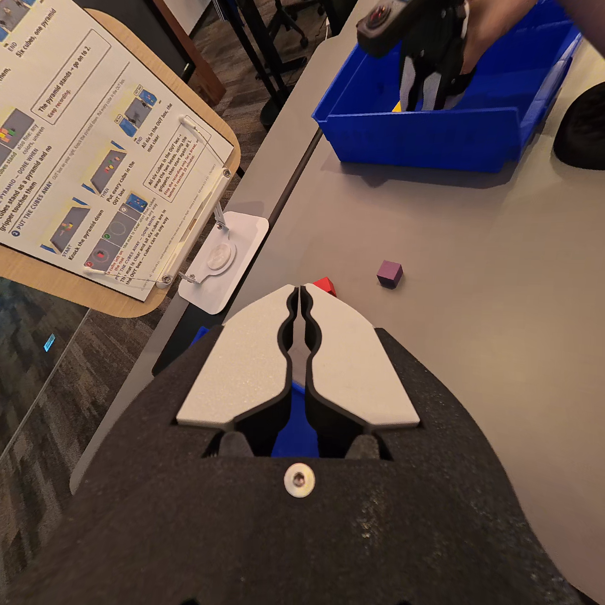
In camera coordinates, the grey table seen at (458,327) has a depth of 305mm.
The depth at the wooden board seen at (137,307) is 367mm.
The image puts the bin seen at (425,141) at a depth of 352mm.
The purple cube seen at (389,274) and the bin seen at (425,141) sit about 194mm from each other.
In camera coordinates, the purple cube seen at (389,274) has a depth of 342mm.
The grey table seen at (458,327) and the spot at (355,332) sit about 271mm from each other.
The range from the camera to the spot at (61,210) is 308mm.
